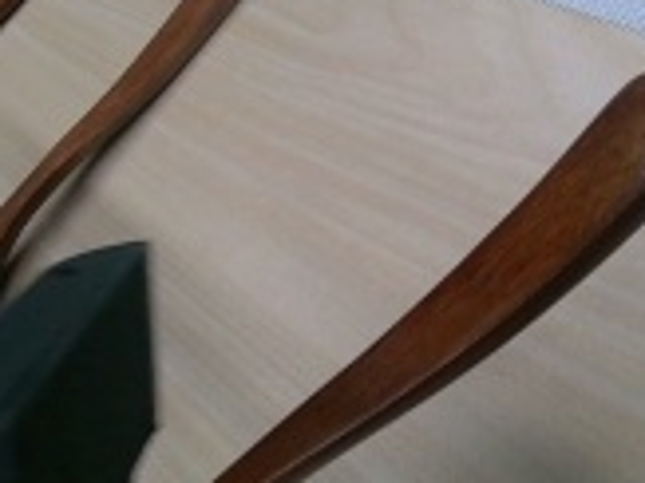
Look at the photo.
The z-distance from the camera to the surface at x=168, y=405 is 19.3 centimetres.
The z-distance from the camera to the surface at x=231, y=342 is 19.3 centimetres.
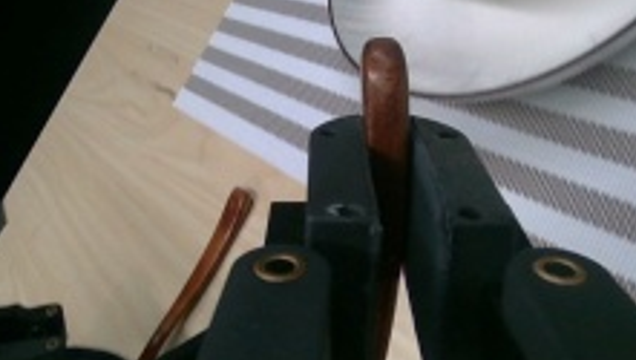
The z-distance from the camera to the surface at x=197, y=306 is 33.5 centimetres.
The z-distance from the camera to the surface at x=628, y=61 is 21.9 centimetres.
